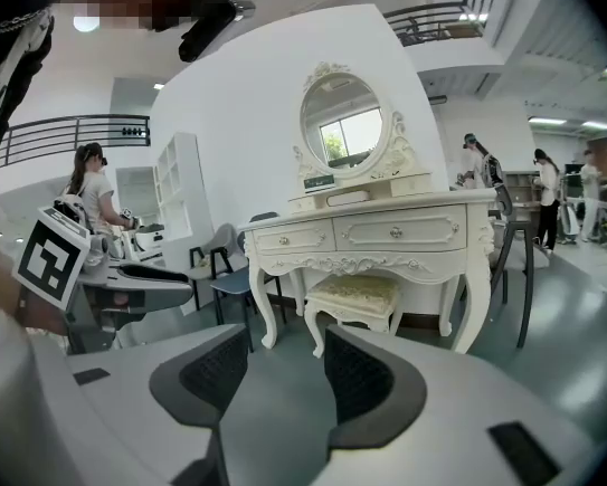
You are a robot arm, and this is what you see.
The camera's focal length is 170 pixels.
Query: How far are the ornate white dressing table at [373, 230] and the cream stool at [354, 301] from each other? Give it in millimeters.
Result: 255 millimeters
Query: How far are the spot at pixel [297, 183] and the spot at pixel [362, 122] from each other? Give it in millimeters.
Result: 473 millimeters
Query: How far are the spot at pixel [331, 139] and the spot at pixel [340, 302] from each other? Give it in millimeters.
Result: 779 millimeters
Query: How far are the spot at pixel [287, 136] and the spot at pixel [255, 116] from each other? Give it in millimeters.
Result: 339 millimeters
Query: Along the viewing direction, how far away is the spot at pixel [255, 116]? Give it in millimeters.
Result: 954 millimeters
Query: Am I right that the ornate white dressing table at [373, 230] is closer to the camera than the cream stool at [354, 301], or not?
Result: yes
